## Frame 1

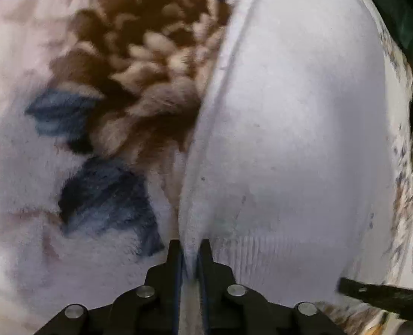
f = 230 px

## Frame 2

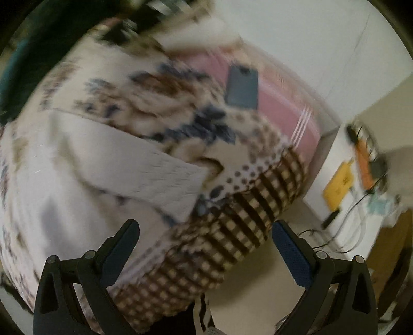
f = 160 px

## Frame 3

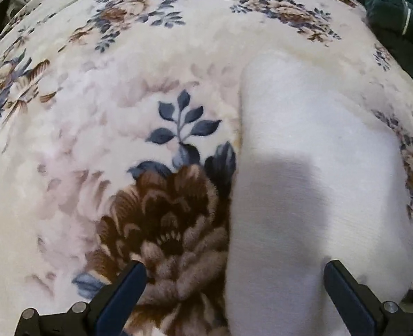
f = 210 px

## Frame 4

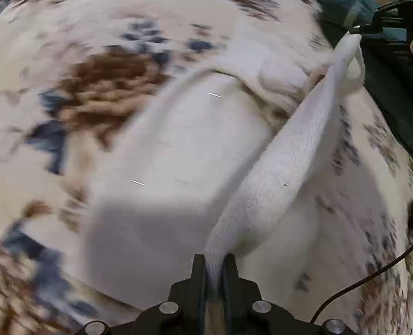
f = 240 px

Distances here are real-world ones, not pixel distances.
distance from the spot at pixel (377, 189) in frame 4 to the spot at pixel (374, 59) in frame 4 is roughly 429 mm
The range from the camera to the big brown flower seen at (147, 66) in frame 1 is 131 mm.
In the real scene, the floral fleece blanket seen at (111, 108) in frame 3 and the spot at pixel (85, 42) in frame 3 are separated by 142 mm, point to point.
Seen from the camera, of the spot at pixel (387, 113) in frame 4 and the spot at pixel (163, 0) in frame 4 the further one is the spot at pixel (387, 113) in frame 4.
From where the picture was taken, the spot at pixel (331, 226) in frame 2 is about 321 mm away.
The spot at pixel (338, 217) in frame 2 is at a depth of 319 mm.
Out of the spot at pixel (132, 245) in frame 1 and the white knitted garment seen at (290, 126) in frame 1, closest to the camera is the spot at pixel (132, 245) in frame 1.
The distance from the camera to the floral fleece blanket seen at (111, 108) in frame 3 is 192 mm.
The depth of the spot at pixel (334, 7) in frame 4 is 583 mm.
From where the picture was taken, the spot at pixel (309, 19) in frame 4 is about 651 mm away.
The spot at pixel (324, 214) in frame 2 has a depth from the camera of 328 mm.
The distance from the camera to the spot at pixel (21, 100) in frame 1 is 91 mm.
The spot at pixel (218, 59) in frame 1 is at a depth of 153 mm.
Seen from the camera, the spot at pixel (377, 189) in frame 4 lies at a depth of 478 mm.
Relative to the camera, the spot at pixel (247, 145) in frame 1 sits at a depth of 156 mm.
